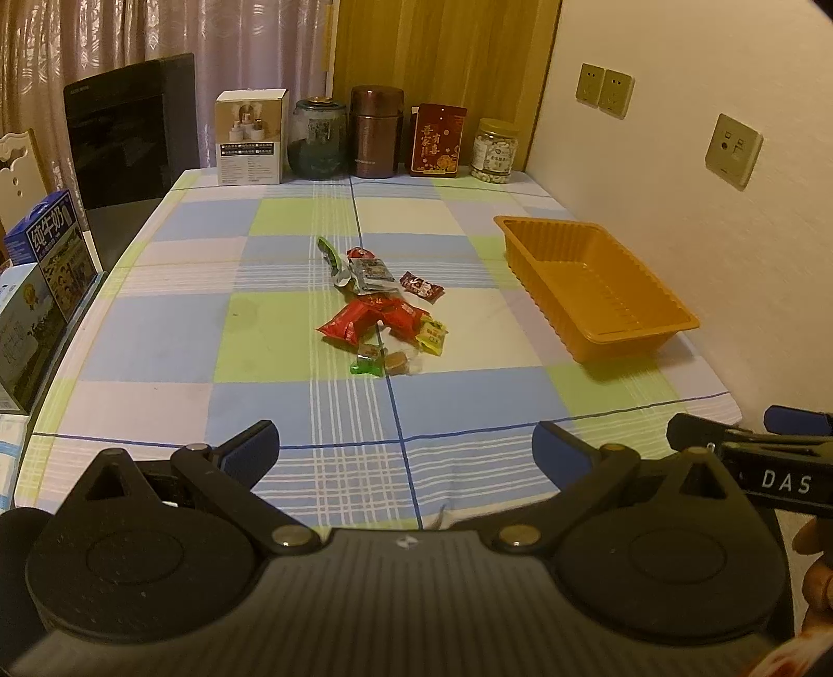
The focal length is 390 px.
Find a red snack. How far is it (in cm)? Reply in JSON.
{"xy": [354, 321], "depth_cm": 40.2}
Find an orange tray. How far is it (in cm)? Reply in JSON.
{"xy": [597, 295], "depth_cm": 53.9}
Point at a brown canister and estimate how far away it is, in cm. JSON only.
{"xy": [374, 104], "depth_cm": 68.0}
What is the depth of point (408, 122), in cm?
77.7
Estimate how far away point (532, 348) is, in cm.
43.7
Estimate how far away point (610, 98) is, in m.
0.58
